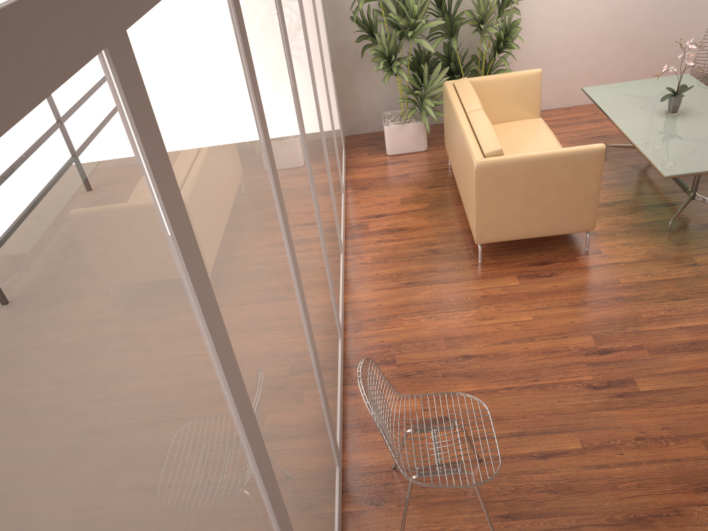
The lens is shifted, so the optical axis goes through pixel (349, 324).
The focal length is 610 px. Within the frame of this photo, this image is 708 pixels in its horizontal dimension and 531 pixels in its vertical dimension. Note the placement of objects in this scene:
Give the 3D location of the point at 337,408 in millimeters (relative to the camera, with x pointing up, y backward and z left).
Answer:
(-459, -3325, 68)

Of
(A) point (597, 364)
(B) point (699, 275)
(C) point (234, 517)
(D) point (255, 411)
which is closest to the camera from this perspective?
(C) point (234, 517)

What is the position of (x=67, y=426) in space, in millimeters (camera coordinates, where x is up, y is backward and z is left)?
(-117, -701, 324)

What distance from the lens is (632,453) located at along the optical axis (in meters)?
3.07

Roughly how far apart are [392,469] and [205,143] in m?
2.22

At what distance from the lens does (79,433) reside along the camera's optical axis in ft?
2.37

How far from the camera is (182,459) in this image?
104cm

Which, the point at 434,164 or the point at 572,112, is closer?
the point at 434,164

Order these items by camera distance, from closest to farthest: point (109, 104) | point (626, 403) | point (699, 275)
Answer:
point (109, 104)
point (626, 403)
point (699, 275)

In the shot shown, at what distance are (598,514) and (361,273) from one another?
2.47 metres

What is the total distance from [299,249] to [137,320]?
1.69 meters

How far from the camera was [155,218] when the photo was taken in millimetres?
1029

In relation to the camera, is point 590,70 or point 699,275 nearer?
point 699,275

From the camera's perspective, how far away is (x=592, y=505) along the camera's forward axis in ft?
9.41

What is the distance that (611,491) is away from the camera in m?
2.91

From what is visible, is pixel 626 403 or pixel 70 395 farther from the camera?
pixel 626 403

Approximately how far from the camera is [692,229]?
14.9 feet

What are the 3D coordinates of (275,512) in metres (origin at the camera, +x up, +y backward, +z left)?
(-0.50, -1.63, 0.20)

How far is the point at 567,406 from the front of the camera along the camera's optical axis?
132 inches

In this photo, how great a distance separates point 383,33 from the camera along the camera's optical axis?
18.1 feet

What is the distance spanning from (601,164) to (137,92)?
3.76 m

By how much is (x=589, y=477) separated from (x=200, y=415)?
2416 mm

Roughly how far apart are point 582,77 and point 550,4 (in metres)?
0.85
